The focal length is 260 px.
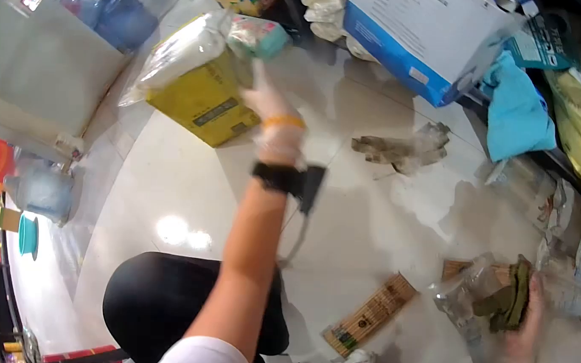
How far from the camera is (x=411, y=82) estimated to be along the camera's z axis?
0.438 metres

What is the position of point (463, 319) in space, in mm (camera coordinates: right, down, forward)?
(371, 296, 413)

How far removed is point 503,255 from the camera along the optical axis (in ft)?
1.440

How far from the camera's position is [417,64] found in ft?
1.281

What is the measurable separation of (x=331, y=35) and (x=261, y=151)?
1.357ft

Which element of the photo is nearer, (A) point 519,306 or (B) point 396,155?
(A) point 519,306

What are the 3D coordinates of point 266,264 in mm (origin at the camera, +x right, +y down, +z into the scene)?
(-32, 107, 326)

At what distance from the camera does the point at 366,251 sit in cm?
60.0

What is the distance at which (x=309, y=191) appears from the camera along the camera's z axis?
364 millimetres

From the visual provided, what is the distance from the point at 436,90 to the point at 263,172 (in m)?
0.341

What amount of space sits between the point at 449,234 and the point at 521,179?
0.239 meters

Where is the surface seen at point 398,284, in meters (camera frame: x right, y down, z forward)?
(0.246, 0.236, 0.528)

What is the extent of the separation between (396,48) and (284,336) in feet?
2.285

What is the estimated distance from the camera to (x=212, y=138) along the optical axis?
77.3 centimetres

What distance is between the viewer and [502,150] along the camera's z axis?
0.462m

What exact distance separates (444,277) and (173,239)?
2.664 feet

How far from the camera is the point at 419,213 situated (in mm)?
563

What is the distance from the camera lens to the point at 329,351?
535 millimetres

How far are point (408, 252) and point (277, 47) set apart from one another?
2.199ft
